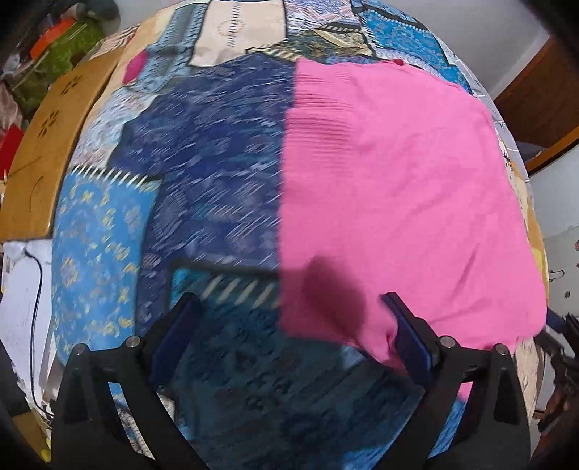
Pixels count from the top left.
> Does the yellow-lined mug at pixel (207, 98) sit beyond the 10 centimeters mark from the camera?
no yellow-lined mug in this image
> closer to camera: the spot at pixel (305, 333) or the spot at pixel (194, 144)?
the spot at pixel (305, 333)
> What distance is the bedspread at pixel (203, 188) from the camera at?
14.1 centimeters
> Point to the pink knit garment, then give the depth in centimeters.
(391, 203), 13.6 centimeters
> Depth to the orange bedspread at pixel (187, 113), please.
not in frame
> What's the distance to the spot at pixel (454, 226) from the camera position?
13.2 centimeters
